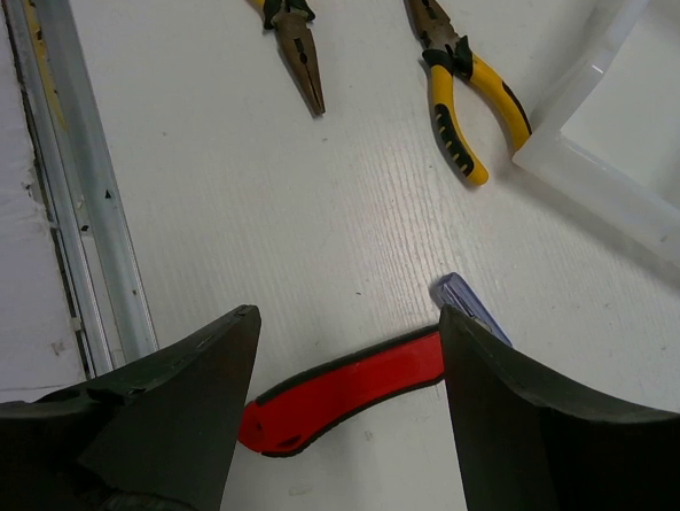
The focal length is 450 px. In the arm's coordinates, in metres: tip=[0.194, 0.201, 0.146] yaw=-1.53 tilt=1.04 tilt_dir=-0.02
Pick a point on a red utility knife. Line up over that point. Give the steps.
Red utility knife: pixel (283, 420)
Going straight down, the gripper lands at: (335, 325)
Gap right in the picture ≈ -0.029 m
Gap up in the picture ≈ -0.054 m
Picture right, in the arm's axes = (cos(yaw), sin(yaw)) = (cos(-1.53), sin(-1.53)) = (0.041, -0.999)
Picture up, in the arm's axes = (-sin(yaw), cos(yaw)) = (0.999, 0.041)
Move = gap right · picture right + gap up · picture up = -0.029 · (0.041, -0.999) + (-0.054) · (0.999, 0.041) = (-0.055, 0.027) m
Goal = tip + move = (0.194, 0.201) + (-0.055, 0.027) = (0.139, 0.228) m
Length of the move = √((-0.055)² + 0.027²) = 0.061 m
Lined up to begin with (within 0.02 m)? 0.061 ≥ 0.02, so no
